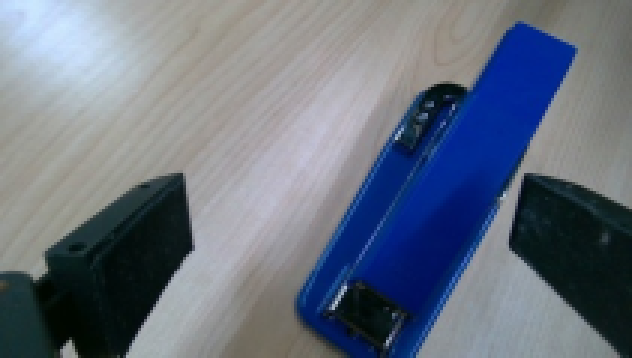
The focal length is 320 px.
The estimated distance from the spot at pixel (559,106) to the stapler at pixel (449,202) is 0.124 m.
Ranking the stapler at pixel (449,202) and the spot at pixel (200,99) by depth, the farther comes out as the spot at pixel (200,99).
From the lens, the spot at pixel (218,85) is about 0.174 m away.
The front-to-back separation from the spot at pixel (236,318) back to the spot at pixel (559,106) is 0.044 m.
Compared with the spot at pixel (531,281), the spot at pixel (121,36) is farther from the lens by 0.045 m.
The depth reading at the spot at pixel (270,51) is 0.184 m.
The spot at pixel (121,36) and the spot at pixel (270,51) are 0.087 m apart.
